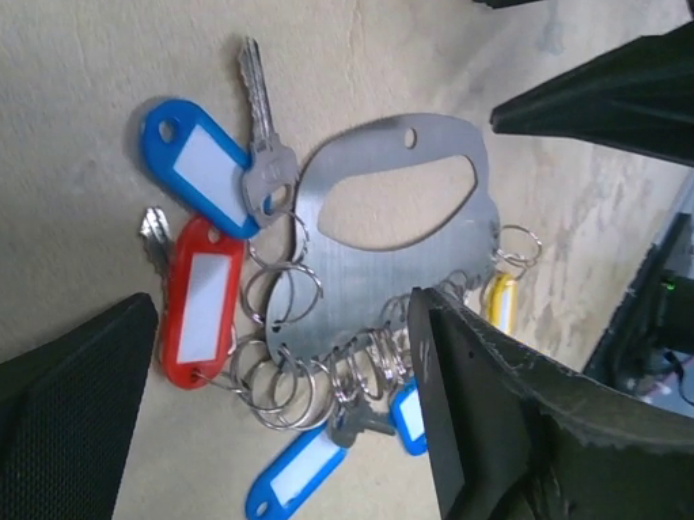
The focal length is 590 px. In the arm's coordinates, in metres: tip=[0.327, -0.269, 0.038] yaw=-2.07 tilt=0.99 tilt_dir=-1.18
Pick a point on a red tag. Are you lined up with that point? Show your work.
Red tag: pixel (208, 253)
Spot straight below the gripper: (228, 279)
Error right in the image ~ -0.006 m
Error up in the image ~ 0.009 m
Image right, in the arm's axes = (cos(yaw), sin(yaw)) = (cos(-2.07), sin(-2.07)) = (-0.479, -0.878)
Image up, in the arm's axes = (-sin(yaw), cos(yaw)) = (0.878, -0.479)
Move = error right * image right + error up * image up = -0.006 * (-0.479, -0.878) + 0.009 * (0.878, -0.479) = (0.011, 0.001) m
Goal = tip + move = (0.327, -0.269) + (0.011, 0.001) = (0.338, -0.268) m
Distance to move = sqrt(0.011**2 + 0.001**2) = 0.011 m
Lined up (within 0.02 m)? 0.011 < 0.02, so yes
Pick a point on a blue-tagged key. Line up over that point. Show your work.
Blue-tagged key: pixel (197, 160)
Spot straight below the gripper: (228, 279)
Error right in the image ~ -0.011 m
Error up in the image ~ 0.035 m
Image right, in the arm's axes = (cos(yaw), sin(yaw)) = (cos(-2.07), sin(-2.07)) = (-0.479, -0.878)
Image up, in the arm's axes = (-sin(yaw), cos(yaw)) = (0.878, -0.479)
Move = error right * image right + error up * image up = -0.011 * (-0.479, -0.878) + 0.035 * (0.878, -0.479) = (0.036, -0.007) m
Goal = tip + move = (0.327, -0.269) + (0.036, -0.007) = (0.363, -0.276) m
Distance to move = sqrt(0.036**2 + (-0.007)**2) = 0.037 m
Already lined up (within 0.02 m)? 0.037 >= 0.02, so no
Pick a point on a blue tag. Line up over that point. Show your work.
Blue tag: pixel (405, 428)
Spot straight below the gripper: (228, 279)
Error right in the image ~ 0.096 m
Error up in the image ~ -0.083 m
Image right, in the arm's axes = (cos(yaw), sin(yaw)) = (cos(-2.07), sin(-2.07)) = (-0.479, -0.878)
Image up, in the arm's axes = (-sin(yaw), cos(yaw)) = (0.878, -0.479)
Move = error right * image right + error up * image up = 0.096 * (-0.479, -0.878) + (-0.083) * (0.878, -0.479) = (-0.119, -0.045) m
Goal = tip + move = (0.327, -0.269) + (-0.119, -0.045) = (0.208, -0.314) m
Distance to move = sqrt((-0.119)**2 + (-0.045)**2) = 0.127 m
Already lined up (within 0.02 m)? 0.127 >= 0.02, so no
